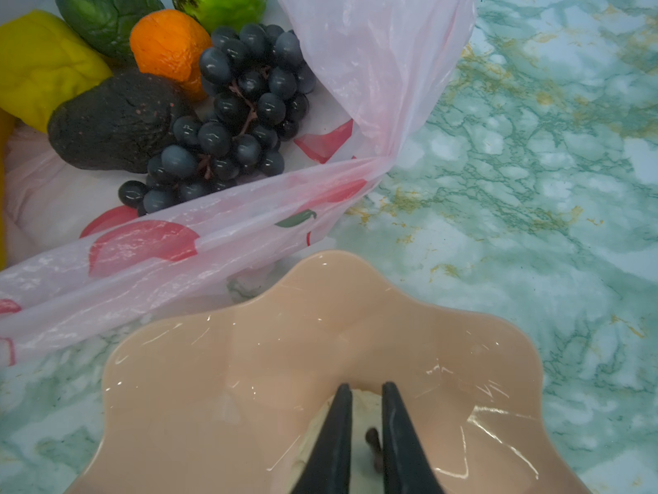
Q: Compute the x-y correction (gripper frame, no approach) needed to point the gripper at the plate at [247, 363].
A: left by 62 millimeters, down by 35 millimeters
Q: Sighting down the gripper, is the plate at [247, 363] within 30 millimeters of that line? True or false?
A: false
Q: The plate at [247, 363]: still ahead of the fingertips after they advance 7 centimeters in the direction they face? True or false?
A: false
